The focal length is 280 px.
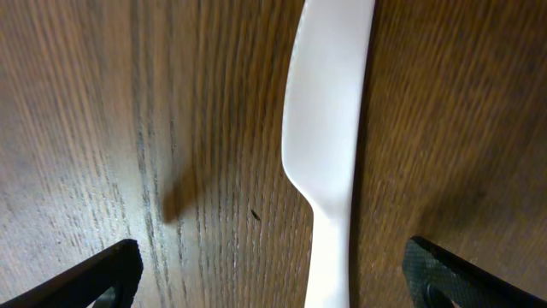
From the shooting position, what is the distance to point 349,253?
0.345 feet

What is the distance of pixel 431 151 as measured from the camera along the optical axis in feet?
0.289

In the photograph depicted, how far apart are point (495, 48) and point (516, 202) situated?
0.054 m

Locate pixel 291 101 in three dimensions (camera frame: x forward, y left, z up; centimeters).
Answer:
(8.0, -0.5, 1.5)

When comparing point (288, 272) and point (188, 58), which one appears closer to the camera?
point (188, 58)

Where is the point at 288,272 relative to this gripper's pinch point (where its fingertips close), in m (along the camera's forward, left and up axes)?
(0.017, -0.007, -0.014)

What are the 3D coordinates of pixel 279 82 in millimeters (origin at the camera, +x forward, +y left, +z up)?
(81, -2, 21)

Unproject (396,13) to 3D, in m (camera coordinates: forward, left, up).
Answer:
(0.072, -0.032, 0.037)

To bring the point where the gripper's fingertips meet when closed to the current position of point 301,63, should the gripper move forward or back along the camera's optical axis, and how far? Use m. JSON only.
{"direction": "back", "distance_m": 0.020}

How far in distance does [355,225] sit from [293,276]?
0.114 ft

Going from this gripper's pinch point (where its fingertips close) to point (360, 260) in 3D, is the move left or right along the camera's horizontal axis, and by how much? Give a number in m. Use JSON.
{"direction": "right", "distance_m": 0.034}

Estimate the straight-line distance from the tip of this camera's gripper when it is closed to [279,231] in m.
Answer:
0.010

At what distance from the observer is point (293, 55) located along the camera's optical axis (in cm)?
7.5

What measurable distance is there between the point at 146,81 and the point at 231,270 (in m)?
0.079

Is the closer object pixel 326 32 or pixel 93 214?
pixel 326 32

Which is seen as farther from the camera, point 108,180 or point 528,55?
point 108,180

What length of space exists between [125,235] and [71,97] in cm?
5.5

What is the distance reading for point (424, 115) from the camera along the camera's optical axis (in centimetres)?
8.3

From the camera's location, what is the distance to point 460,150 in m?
0.087

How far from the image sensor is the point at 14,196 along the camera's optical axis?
10.3 centimetres

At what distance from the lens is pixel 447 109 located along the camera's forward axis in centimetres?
8.2

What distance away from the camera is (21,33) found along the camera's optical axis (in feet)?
0.259

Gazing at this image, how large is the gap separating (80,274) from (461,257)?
0.125m

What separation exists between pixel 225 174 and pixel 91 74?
0.167 feet

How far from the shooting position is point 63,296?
6.2 cm
